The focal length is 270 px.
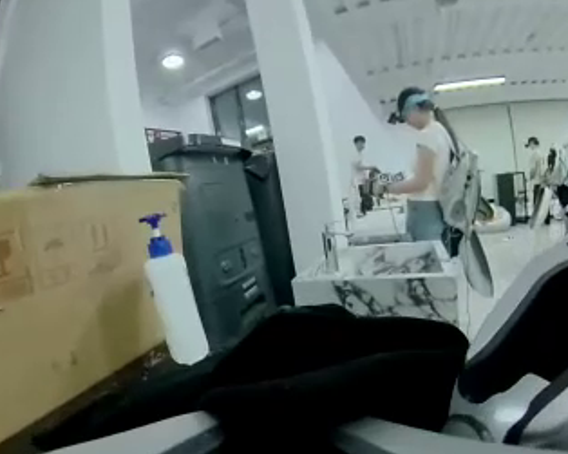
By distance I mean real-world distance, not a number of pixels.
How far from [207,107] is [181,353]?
4.824 metres

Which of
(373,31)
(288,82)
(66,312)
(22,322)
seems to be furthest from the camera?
(373,31)

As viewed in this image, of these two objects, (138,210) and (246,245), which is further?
(246,245)

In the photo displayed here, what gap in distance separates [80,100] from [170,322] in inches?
28.44

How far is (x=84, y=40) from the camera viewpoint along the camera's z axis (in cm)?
60.2

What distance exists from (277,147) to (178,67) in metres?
3.409

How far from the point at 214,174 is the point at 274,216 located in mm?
499

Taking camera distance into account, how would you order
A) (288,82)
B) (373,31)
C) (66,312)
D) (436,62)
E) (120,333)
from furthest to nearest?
(436,62) > (373,31) > (288,82) > (120,333) > (66,312)

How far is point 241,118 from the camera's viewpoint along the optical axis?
14.020 feet

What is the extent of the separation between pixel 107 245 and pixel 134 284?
0.240 ft

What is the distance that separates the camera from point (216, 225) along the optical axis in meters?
1.017

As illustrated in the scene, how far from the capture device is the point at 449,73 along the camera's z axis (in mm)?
3997

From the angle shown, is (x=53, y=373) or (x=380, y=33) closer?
(x=53, y=373)

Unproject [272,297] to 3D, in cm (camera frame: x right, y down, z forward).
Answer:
(-5.6, 34.0, 128.4)

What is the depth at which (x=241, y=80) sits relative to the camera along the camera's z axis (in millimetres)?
4147

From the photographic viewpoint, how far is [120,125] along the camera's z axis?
60.1 centimetres

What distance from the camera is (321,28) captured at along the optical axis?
2750mm

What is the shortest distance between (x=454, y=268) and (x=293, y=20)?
1304 millimetres

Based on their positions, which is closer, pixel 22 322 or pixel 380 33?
pixel 22 322

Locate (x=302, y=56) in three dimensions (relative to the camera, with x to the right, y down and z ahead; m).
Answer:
(0.095, -0.809, 1.220)

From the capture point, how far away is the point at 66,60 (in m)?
0.656

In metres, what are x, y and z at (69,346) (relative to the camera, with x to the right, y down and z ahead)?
(-0.265, 0.140, 0.260)

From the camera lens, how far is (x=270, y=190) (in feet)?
4.946
